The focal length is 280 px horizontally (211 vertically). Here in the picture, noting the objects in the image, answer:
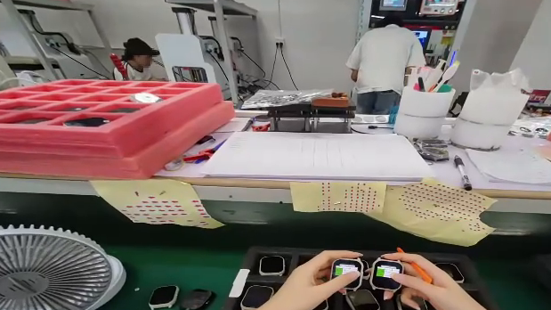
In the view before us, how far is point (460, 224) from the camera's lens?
34.9 centimetres

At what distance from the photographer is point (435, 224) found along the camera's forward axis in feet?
1.177

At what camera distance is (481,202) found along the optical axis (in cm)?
33.1

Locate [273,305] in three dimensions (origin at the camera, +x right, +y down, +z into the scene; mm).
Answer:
(-6, 203, 259)

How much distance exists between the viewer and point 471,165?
392 mm

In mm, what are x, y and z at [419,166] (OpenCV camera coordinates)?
(197, 17, 377)

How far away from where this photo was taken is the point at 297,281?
0.913 feet

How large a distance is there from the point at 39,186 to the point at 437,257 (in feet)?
2.021

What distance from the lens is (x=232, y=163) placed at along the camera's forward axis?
418 mm

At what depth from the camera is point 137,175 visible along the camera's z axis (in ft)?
1.252

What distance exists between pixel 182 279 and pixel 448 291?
43.3cm

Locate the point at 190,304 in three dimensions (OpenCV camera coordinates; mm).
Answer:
(-138, 303, 405)

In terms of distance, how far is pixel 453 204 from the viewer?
1.119 feet

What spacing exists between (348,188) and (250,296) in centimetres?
23.5

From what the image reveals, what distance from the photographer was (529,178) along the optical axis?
33.8 centimetres

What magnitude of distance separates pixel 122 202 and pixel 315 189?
0.928 ft
